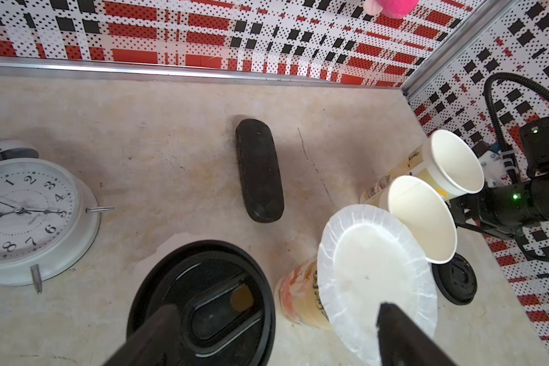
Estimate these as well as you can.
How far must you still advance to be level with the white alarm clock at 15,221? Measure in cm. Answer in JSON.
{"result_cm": 14.0}
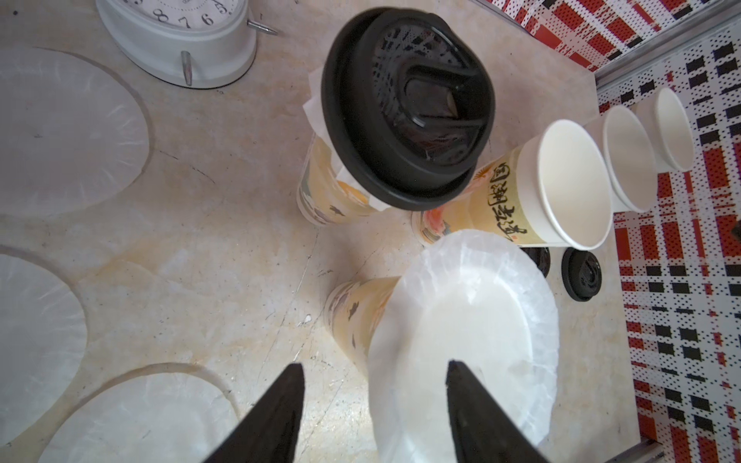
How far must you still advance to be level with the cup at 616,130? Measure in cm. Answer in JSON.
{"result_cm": 18.4}
